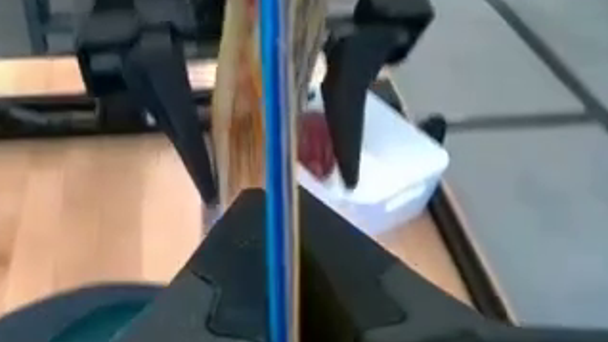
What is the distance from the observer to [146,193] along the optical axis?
0.735 metres

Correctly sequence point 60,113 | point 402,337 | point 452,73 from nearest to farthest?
point 402,337 < point 60,113 < point 452,73

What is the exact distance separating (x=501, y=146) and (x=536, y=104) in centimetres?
31.3

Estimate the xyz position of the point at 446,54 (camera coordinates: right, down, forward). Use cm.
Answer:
(56.2, -47.7, 261.0)

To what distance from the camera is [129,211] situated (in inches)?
28.02

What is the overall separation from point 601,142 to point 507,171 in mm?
394

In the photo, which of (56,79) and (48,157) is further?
(56,79)

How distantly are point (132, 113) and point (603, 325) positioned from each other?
1.393 m

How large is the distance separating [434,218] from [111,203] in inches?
14.78

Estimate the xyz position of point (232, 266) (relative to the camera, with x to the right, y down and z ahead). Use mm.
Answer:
(-9, 11, 75)

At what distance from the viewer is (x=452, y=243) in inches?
28.58

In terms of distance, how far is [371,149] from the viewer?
2.362ft

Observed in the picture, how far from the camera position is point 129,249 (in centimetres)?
67.0

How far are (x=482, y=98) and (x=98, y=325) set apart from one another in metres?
2.048

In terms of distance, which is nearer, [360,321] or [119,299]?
[360,321]

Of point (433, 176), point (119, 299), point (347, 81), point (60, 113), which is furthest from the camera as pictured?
point (60, 113)

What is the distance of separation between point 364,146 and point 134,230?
277 millimetres

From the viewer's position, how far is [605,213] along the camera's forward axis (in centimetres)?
201.2

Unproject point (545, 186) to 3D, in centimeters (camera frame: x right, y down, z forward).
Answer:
(73.1, 4.0, 207.9)

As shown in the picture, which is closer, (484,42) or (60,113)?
(60,113)

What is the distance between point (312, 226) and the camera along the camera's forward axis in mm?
91

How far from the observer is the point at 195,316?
6.4cm

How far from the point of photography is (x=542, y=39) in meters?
2.766
